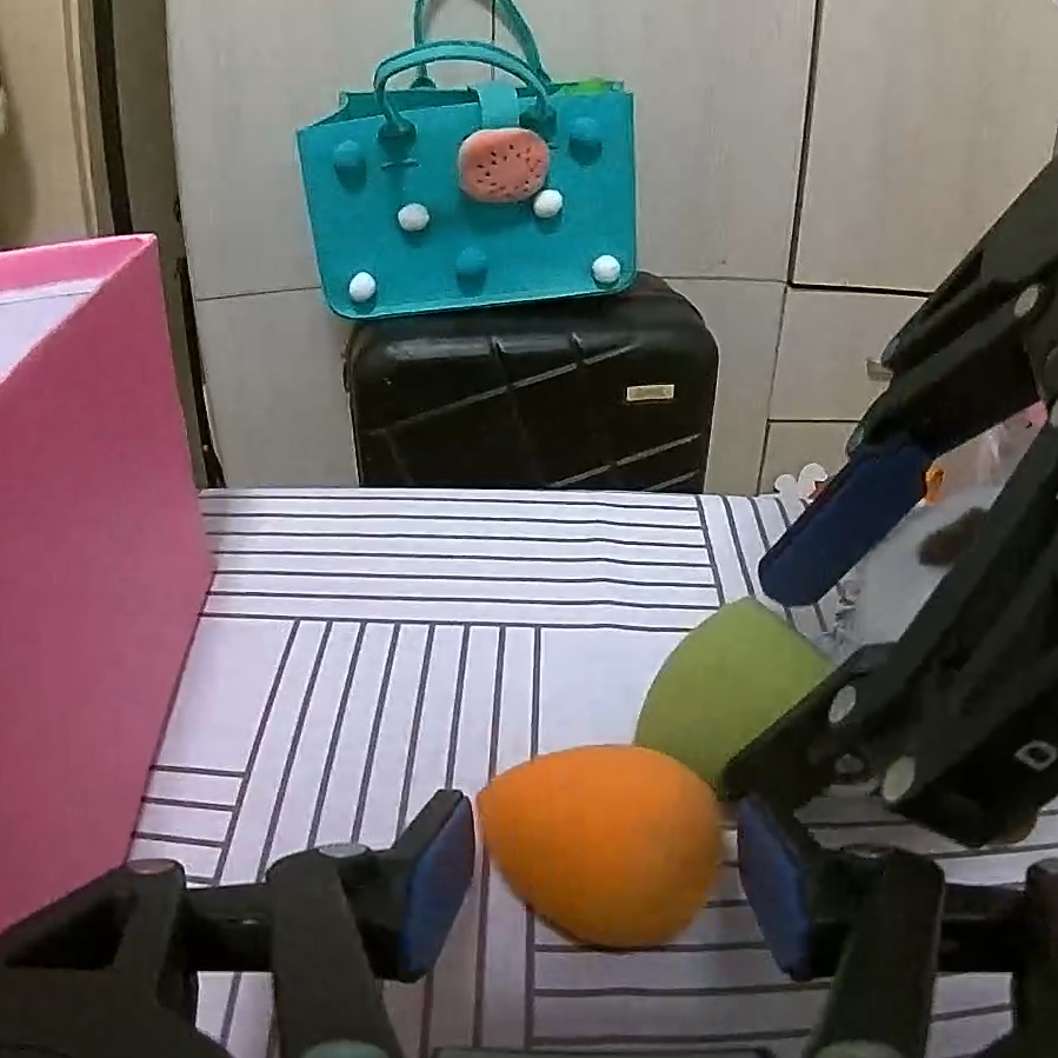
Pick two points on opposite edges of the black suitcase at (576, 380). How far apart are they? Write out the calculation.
Actual size ≈ 35.0 cm
Edges: (345, 377), (714, 383)
Size in the image = √((714 − 345)² + (383 − 377)²) = 369 px
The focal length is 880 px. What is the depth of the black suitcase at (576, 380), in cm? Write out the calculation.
Distance from the camera = focal length × actual size / size in the image = 880 × 35.0 / 369 = 83.5 cm
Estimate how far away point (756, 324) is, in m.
1.025
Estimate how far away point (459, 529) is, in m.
0.294
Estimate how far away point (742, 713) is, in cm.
19.0
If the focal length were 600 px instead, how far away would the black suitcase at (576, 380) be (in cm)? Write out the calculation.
Distance from the camera = focal length × actual size / size in the image = 600 × 35.0 / 369 = 56.9 cm
